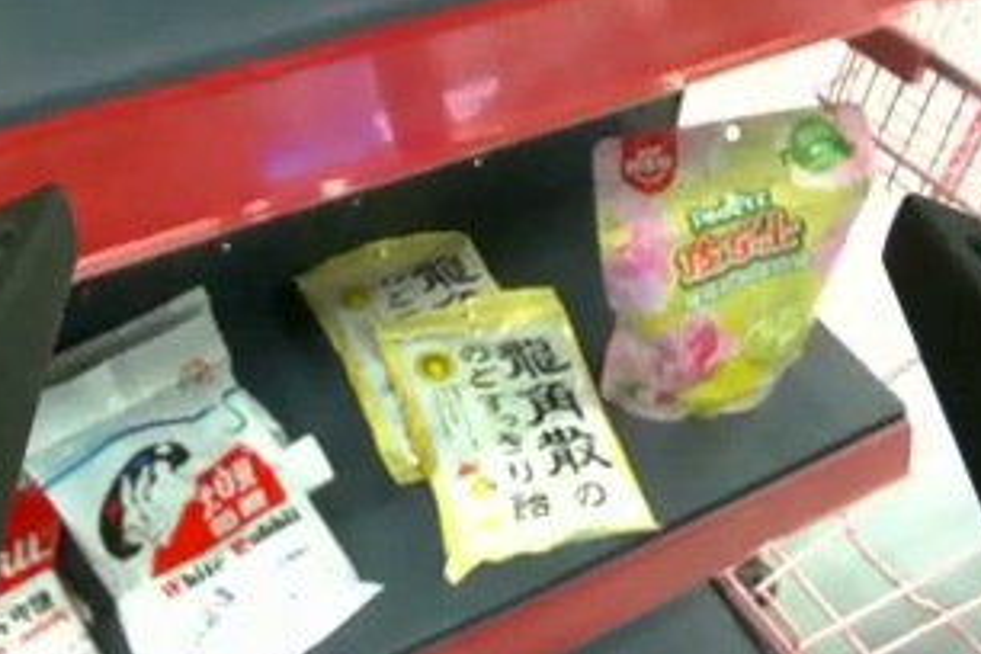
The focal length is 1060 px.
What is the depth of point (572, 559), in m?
0.621
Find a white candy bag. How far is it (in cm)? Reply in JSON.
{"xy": [165, 463], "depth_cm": 60.9}
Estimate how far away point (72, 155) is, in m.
0.260
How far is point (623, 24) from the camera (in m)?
0.310
